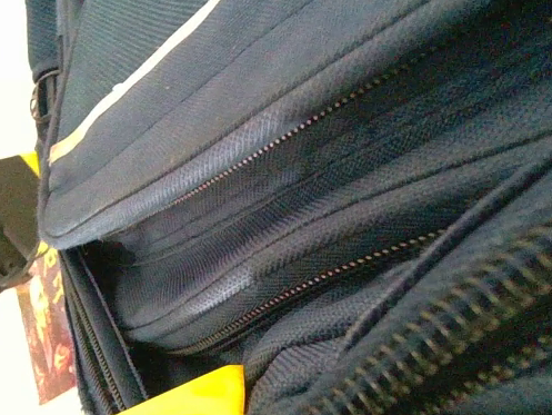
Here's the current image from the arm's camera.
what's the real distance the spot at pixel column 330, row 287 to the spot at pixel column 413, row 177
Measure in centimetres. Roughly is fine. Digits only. 3
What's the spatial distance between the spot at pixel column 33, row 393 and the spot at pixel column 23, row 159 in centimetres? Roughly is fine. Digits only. 34
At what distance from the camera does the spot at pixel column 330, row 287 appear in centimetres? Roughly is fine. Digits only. 10
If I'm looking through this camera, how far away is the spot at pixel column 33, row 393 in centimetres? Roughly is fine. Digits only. 45
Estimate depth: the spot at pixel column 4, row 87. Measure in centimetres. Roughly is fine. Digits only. 50
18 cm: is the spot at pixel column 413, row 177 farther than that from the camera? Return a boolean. false
